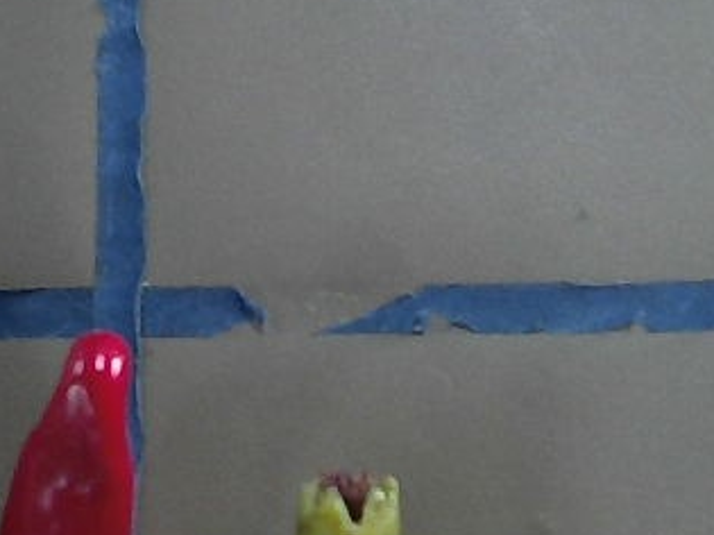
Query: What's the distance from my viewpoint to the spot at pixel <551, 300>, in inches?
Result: 8.3
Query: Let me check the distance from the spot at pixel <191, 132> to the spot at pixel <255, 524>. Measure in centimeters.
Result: 7.9
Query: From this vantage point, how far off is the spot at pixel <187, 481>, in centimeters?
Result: 19.9
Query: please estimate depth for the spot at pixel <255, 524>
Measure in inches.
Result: 7.8
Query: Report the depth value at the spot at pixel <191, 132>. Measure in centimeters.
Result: 21.1
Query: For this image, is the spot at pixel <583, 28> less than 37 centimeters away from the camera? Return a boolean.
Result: true
